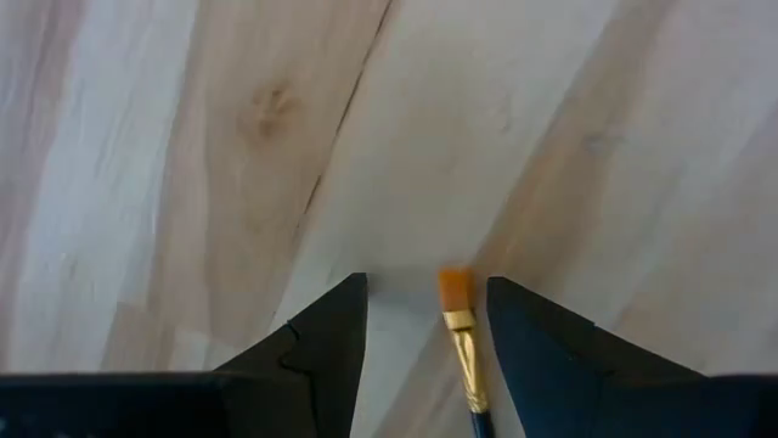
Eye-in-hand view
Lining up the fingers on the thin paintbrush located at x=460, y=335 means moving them 0.9 cm right and 1.3 cm down.
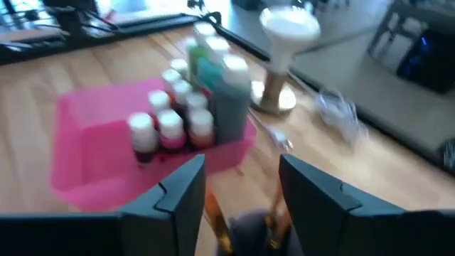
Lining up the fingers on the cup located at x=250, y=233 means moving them 2.0 cm right and 17.1 cm down.
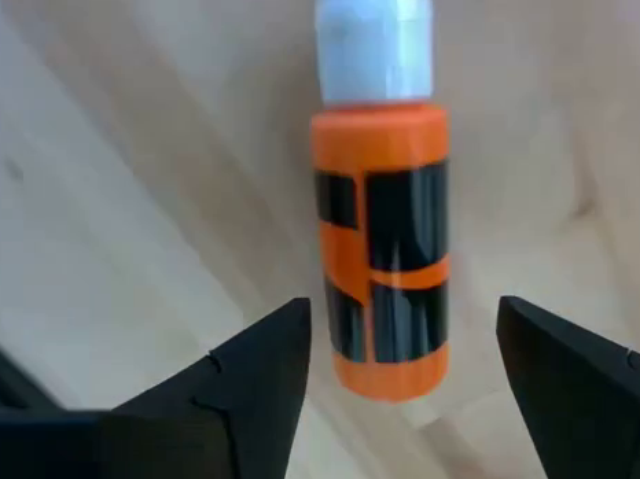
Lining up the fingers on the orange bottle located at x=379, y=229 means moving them 0.9 cm left and 2.7 cm up.
